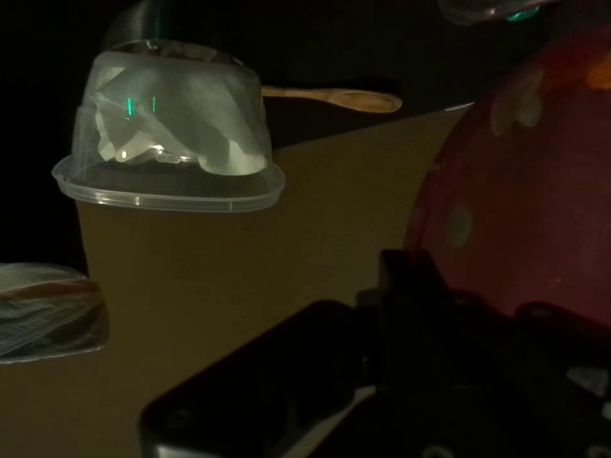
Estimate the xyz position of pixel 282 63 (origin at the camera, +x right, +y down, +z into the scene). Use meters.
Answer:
(-0.022, -0.160, 0.455)

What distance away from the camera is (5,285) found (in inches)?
16.66

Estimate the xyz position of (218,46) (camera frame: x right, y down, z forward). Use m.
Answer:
(-0.060, -0.127, 0.325)

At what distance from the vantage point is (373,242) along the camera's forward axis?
2.016 ft

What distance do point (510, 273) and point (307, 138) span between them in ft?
1.619

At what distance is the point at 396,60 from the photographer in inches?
17.98

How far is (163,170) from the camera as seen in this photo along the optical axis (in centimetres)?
30.9

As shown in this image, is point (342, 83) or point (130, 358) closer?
point (342, 83)

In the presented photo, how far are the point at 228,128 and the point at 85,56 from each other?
211 mm

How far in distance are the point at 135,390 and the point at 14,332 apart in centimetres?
42.4

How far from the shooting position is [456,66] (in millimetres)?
471

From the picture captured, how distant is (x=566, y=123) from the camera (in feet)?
0.552

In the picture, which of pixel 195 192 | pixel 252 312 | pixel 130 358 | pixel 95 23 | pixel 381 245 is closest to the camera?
pixel 195 192

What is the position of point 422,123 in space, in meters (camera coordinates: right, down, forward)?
(0.148, -0.134, 0.587)

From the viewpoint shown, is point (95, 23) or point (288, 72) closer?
point (95, 23)

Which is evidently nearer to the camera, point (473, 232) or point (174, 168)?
point (473, 232)

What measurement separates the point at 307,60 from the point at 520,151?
319 mm

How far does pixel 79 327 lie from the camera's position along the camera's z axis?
47.9cm

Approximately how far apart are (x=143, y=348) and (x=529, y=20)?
722 millimetres

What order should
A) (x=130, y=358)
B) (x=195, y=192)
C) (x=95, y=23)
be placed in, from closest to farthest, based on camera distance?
(x=195, y=192) → (x=95, y=23) → (x=130, y=358)

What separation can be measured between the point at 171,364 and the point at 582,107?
72.9 cm

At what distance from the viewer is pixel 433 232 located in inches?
6.78

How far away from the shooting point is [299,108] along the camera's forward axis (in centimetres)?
55.2
